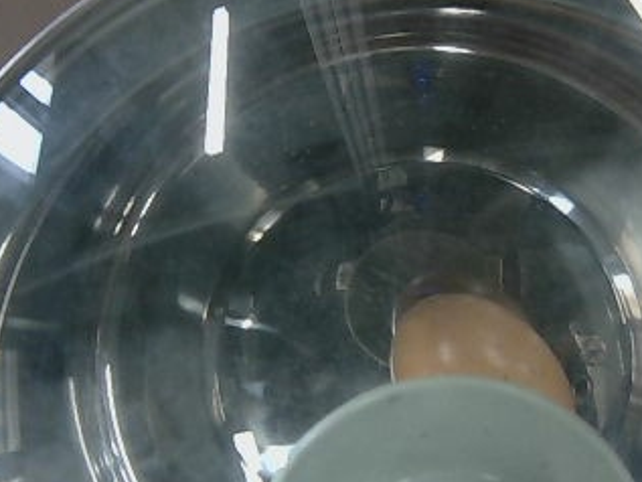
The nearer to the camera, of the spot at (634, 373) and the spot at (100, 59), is the spot at (100, 59).
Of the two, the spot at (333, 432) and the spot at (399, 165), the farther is the spot at (399, 165).
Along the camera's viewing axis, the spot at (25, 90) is 20 centimetres out.
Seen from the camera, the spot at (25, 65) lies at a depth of 19 centimetres.
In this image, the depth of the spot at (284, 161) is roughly 27 centimetres.
